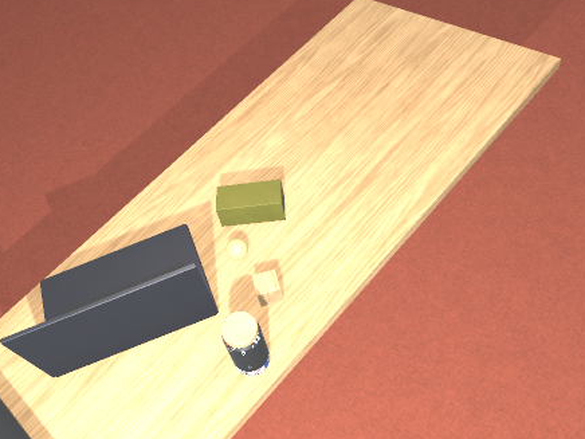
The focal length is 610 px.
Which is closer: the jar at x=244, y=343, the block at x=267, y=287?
jar

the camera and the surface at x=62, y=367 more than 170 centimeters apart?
No

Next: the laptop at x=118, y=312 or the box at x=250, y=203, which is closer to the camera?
laptop

